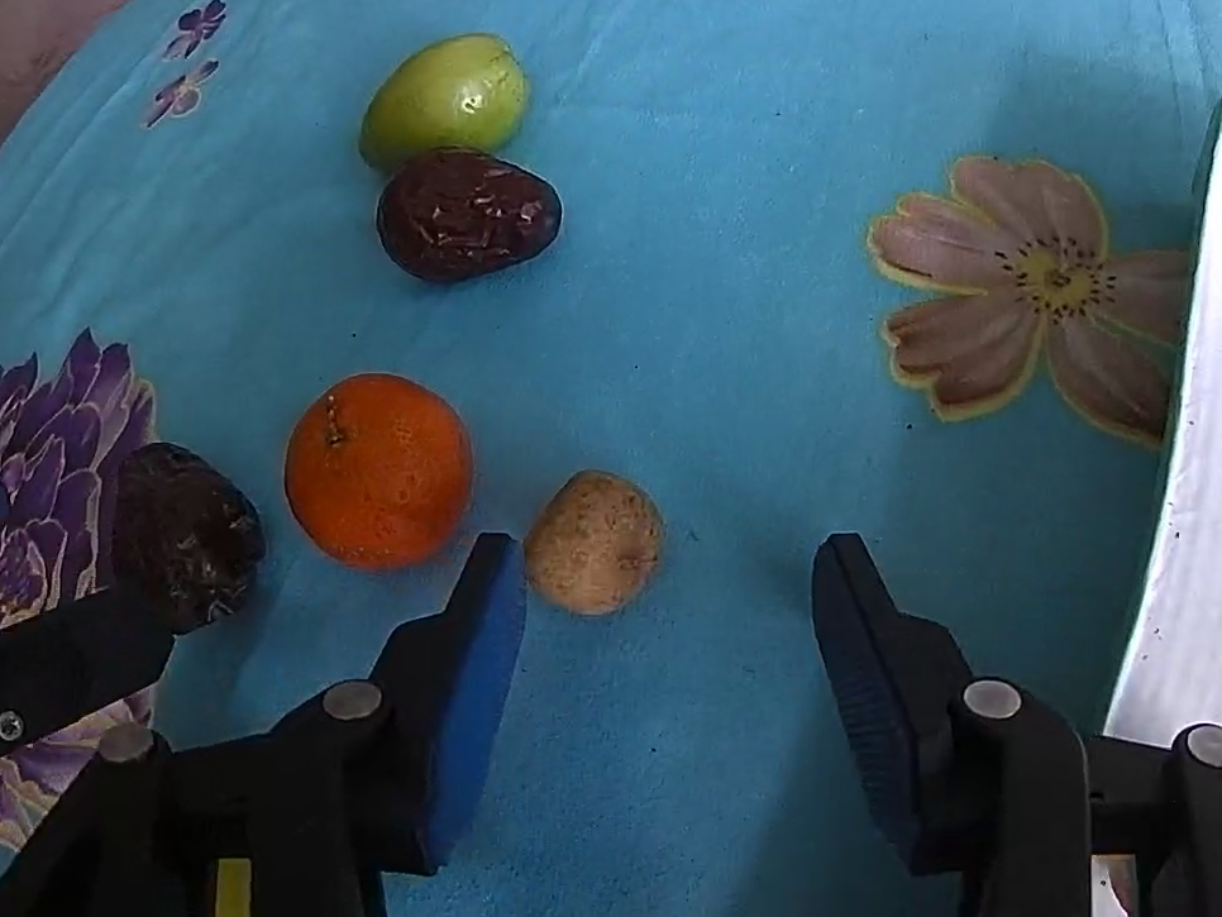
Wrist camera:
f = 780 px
**Question:** If a sideways scanning beam hits the small round tan fruit at (591, 549) after the orange at (381, 469), is it travelling toward the left or right?
A: left
B: right
**Answer:** B

**Question:** To slide the orange at (381, 469) to the nearest side edge of the photo, which way should it move, left or right?
A: left
B: right
**Answer:** A

**Question:** If pixel rows were numbered from the bottom of the photo upward, which of the small round tan fruit at (591, 549) or the yellow-green fruit at (464, 92) would sit on a higher-numbered row?
A: the yellow-green fruit
B: the small round tan fruit
**Answer:** A

